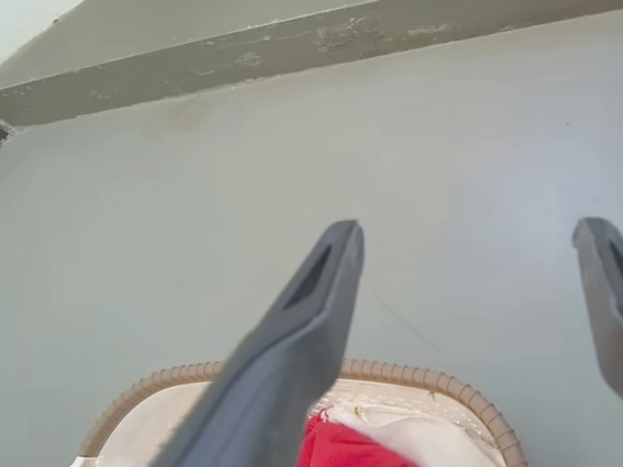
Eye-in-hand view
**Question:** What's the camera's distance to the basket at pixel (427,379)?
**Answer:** about 10.9 in

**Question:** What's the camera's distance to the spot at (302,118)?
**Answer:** about 24.1 in

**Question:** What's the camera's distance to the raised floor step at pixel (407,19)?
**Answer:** about 21.3 in

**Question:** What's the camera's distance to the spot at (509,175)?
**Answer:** about 17.9 in

